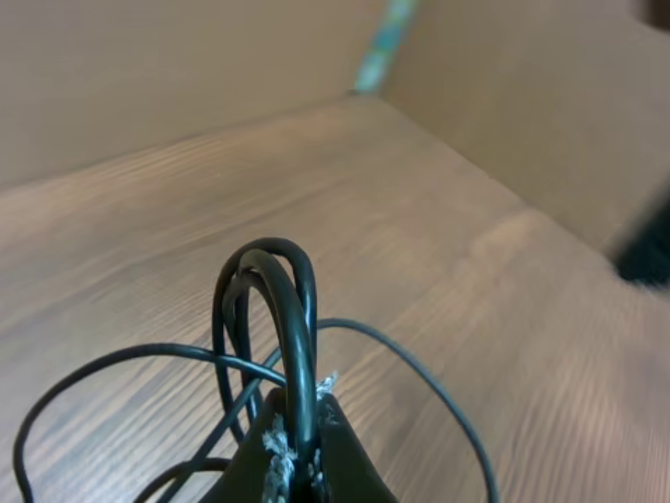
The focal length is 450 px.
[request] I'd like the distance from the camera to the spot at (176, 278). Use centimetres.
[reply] 45.0
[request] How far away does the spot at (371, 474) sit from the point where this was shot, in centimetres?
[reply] 6.2
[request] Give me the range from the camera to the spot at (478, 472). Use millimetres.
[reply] 423
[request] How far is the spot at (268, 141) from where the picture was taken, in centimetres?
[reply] 67.5
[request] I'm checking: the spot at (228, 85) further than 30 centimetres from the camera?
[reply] yes
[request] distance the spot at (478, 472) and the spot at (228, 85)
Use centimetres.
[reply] 54.5
